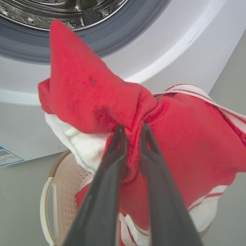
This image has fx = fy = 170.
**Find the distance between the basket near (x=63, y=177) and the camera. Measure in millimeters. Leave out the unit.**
382

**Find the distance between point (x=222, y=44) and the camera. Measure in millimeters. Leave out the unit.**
293

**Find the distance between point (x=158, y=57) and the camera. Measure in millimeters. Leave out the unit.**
314

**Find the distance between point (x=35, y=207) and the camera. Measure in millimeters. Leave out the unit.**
464

